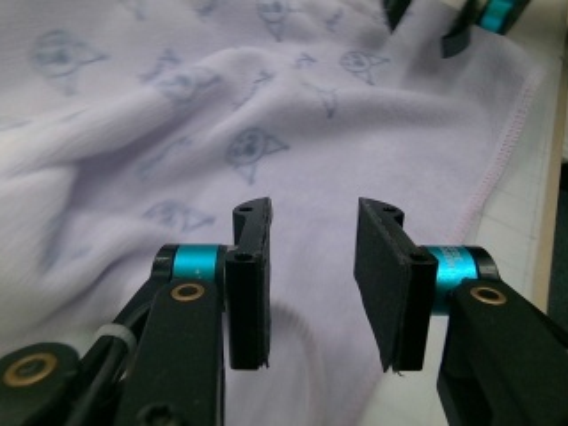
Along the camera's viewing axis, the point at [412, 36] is 0.233 metres out.
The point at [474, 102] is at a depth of 0.221 metres.
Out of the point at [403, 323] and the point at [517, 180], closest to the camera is the point at [403, 323].
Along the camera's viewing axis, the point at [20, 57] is 0.173 metres out.
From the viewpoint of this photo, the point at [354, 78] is 0.213 metres away.
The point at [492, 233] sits 0.171 metres from the camera.
